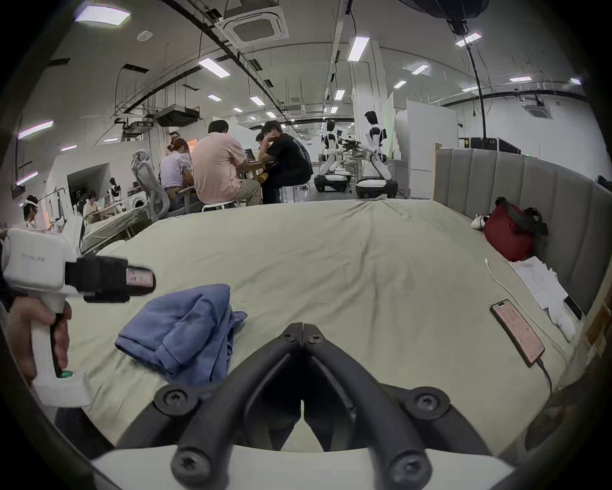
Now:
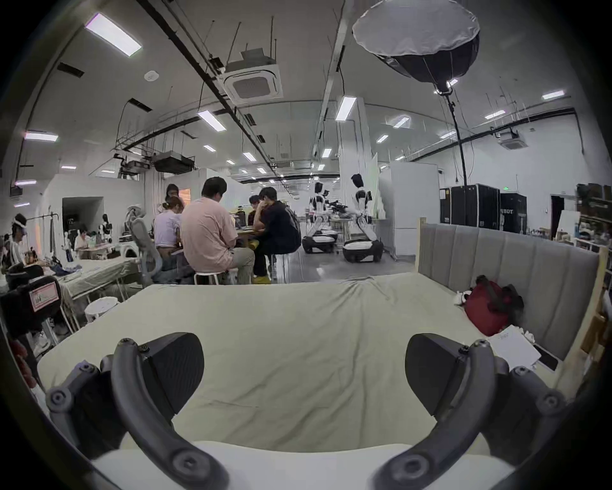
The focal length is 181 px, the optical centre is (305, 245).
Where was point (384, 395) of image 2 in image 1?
[399, 297]
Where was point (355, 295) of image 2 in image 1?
[366, 209]
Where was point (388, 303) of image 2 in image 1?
[401, 216]
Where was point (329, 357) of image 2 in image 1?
[333, 255]
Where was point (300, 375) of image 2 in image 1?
[297, 271]
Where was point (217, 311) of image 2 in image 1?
[219, 225]
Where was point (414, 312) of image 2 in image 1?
[430, 226]
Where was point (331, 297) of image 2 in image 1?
[340, 209]
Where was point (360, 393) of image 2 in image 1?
[369, 292]
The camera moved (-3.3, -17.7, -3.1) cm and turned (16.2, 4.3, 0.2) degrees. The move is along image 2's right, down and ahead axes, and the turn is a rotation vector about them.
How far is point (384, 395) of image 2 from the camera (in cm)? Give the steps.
Match in image 1: (399, 297)
Lens distortion: too large to triangulate
Estimated depth ≈ 30.7 cm
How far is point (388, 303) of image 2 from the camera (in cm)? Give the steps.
Match in image 1: (401, 216)
Lens distortion: too large to triangulate
Estimated depth ≈ 70.5 cm
